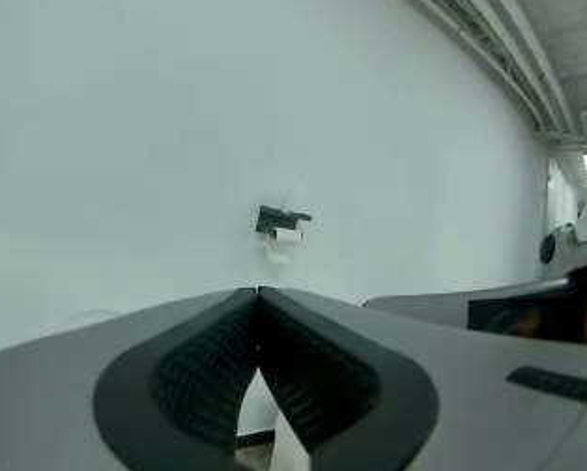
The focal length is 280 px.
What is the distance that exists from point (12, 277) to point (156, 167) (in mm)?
556

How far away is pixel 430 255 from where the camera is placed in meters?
1.658

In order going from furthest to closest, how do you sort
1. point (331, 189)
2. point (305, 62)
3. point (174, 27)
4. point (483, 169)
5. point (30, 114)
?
point (483, 169)
point (331, 189)
point (305, 62)
point (174, 27)
point (30, 114)

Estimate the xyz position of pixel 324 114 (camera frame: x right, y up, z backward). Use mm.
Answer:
(133, 470, -1053)

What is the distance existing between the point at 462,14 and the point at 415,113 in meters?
0.949

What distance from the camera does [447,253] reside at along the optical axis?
5.828ft

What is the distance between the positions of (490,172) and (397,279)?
131.7 cm

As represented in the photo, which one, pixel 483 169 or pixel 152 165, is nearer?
pixel 152 165

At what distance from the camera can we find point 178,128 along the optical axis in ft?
2.526

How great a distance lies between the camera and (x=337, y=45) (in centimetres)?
102.5

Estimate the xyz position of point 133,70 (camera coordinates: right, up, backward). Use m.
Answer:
(-0.475, 0.471, -0.648)

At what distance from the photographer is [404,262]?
1.516 metres

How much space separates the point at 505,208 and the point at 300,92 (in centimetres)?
233.2

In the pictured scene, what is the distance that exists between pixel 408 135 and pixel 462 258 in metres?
1.054

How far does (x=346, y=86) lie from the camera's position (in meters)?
1.091

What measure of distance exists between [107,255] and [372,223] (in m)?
1.076

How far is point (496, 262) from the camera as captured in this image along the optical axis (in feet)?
7.762

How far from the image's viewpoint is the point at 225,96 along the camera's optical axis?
2.700 ft

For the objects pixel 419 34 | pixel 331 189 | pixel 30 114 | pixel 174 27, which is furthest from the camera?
pixel 419 34

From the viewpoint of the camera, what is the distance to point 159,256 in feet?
2.755

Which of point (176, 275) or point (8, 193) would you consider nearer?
point (8, 193)

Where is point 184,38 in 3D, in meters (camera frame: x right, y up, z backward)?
(-0.343, 0.614, -0.698)

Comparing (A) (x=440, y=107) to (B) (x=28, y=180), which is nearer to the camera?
(B) (x=28, y=180)
